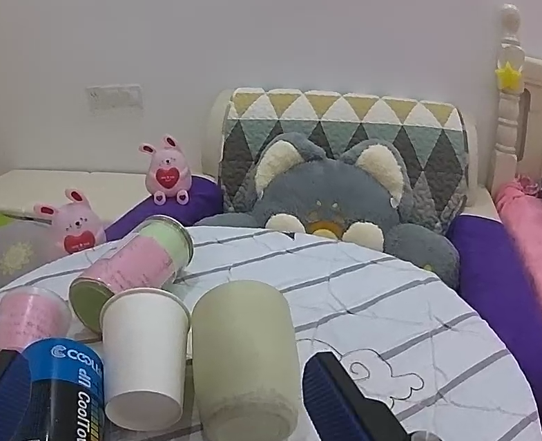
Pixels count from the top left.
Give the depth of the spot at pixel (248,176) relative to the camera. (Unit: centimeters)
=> 109.5 centimeters
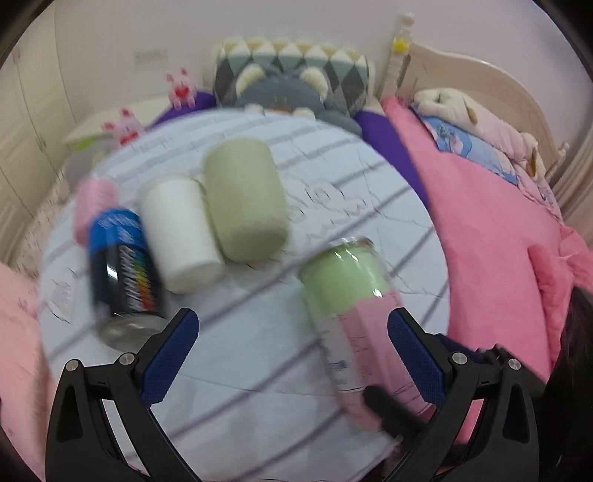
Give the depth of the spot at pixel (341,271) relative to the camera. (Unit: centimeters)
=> 14.8 centimeters
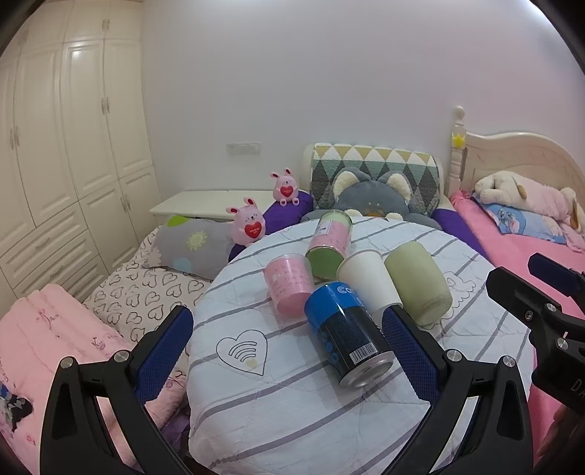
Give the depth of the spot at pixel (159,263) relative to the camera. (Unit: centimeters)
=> 107.9 centimeters
